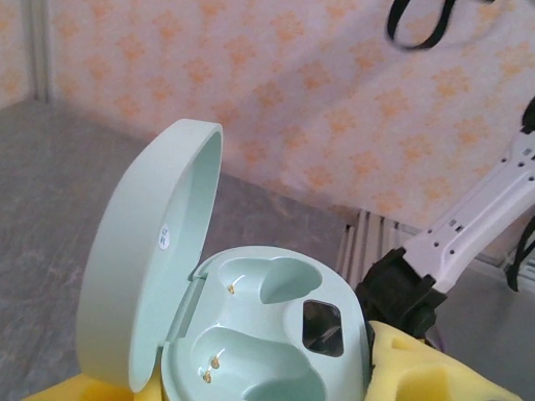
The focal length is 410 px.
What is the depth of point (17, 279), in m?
0.505
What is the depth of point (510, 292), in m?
0.734
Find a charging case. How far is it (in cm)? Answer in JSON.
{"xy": [239, 328], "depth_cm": 8.2}
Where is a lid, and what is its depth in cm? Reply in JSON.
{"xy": [152, 229], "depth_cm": 6.0}
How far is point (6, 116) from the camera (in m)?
0.780
